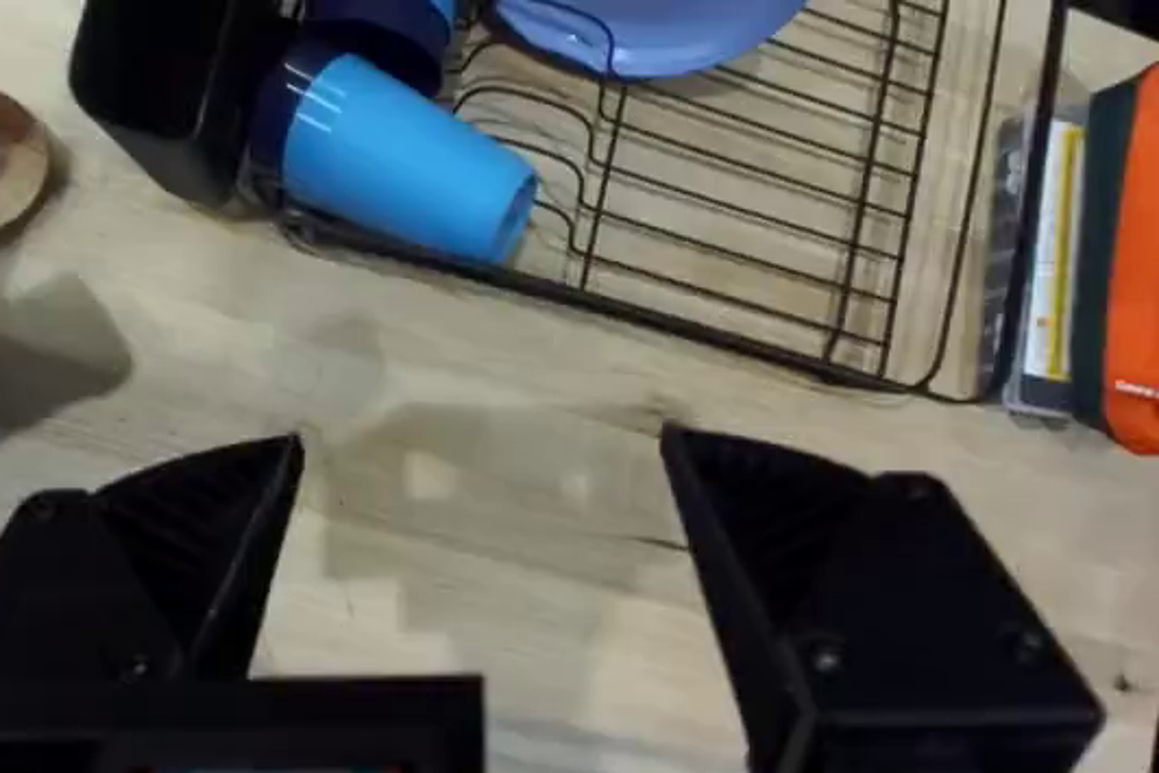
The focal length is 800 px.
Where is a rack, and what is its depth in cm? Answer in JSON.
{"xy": [759, 221], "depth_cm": 48.2}
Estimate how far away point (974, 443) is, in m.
0.490
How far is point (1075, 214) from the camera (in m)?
0.470
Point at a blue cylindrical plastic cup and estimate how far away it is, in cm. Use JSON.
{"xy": [371, 155], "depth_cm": 35.3}
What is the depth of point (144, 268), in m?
0.430
